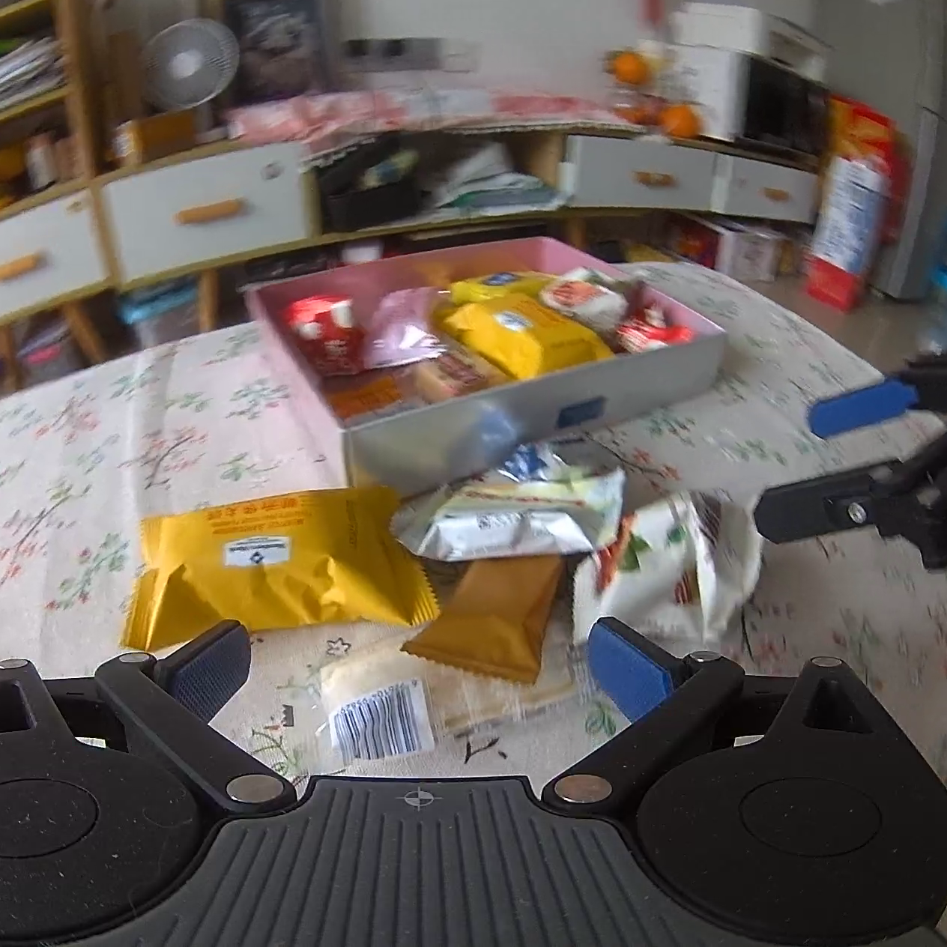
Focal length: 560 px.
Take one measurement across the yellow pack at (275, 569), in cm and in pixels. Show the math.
Real size ≈ 4.9 cm
Opposite edges: (268, 498), (281, 628)
Size in pixels = √((281 − 268)² + (628 − 498)²) = 131 px
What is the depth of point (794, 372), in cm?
35.8
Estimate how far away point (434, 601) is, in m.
0.199
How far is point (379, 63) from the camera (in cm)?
98.5
